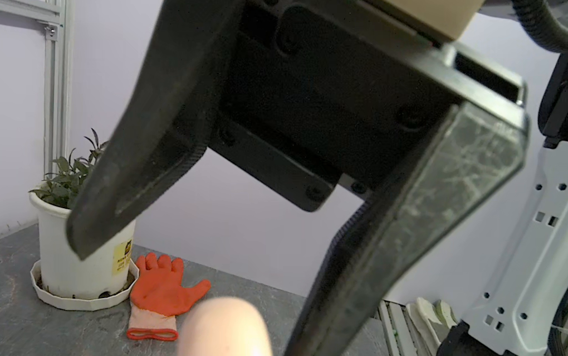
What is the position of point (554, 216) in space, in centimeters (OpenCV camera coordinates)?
(24.2, 3.6, 39.2)

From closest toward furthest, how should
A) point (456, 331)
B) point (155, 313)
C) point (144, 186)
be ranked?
point (144, 186)
point (456, 331)
point (155, 313)

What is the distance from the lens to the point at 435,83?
0.106 meters

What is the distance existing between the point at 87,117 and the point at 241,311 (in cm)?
81.1

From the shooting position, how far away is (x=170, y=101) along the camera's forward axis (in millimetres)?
91

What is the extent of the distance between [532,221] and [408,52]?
1.186ft

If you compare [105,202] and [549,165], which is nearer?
[105,202]

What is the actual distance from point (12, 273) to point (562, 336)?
36.39 inches

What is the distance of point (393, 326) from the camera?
0.694m

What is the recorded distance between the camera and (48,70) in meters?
0.715

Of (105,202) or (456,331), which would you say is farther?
(456,331)

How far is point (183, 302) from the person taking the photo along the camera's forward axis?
55.6 centimetres

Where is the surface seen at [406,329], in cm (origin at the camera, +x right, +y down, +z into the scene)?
(20.8, 25.0, 68.9)

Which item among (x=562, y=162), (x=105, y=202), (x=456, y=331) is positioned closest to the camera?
(x=105, y=202)

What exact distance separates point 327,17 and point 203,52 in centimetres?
3.5

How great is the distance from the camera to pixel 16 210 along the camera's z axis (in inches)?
26.84

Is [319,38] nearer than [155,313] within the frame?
Yes

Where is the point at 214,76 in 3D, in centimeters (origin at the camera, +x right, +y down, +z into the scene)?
(-2.2, -2.8, 11.5)

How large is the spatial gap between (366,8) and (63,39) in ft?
2.598

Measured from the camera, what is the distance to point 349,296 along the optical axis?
8.3 cm

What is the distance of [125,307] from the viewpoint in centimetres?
52.7

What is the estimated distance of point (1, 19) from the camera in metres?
0.590

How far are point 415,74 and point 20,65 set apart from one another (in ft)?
2.544
